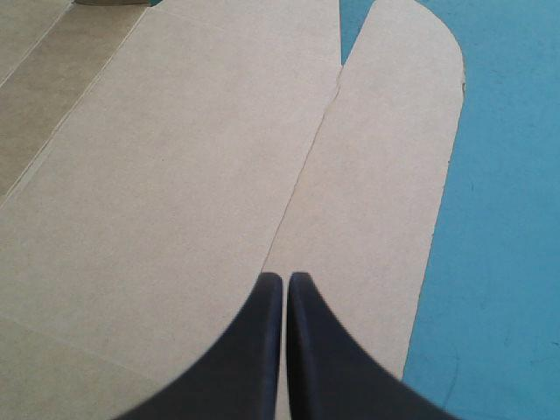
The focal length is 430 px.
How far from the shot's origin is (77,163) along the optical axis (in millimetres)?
325

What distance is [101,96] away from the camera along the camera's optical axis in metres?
0.356

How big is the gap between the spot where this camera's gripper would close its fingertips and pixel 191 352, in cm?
15.6

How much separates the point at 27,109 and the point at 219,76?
0.156m

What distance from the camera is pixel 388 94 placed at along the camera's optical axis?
1.141 feet

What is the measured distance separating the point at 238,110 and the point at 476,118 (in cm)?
18.3

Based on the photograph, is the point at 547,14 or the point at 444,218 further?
the point at 547,14

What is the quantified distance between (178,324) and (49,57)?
26.7 cm

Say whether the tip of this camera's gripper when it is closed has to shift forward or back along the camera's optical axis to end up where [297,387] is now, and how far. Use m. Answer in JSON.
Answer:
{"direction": "back", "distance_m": 0.040}

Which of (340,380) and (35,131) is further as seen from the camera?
(35,131)

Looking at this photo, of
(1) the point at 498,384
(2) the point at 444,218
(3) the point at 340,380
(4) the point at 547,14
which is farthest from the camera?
(4) the point at 547,14

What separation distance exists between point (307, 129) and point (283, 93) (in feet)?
0.135

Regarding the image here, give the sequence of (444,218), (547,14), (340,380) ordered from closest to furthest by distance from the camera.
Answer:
(340,380) < (444,218) < (547,14)

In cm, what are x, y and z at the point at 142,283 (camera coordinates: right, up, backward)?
(-8.7, -6.0, -27.7)

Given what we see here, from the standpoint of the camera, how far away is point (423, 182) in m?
0.306

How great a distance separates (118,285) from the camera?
277 millimetres

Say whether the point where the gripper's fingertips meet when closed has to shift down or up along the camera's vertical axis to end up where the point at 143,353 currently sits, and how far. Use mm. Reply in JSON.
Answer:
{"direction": "down", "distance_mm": 64}

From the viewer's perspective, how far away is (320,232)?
290mm

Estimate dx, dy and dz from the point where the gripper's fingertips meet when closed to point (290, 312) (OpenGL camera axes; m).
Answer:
(0.001, 0.004, 0.023)

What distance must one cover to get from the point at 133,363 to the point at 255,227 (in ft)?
0.360

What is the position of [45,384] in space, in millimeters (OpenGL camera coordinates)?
(-133, -112, -250)

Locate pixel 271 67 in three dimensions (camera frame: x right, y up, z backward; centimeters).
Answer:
(-0.6, 10.3, -36.6)

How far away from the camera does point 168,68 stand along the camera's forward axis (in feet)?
1.211

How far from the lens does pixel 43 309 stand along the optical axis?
0.891 feet

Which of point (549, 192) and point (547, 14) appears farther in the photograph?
point (547, 14)

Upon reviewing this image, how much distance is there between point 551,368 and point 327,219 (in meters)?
0.153

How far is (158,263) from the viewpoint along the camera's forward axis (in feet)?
0.931
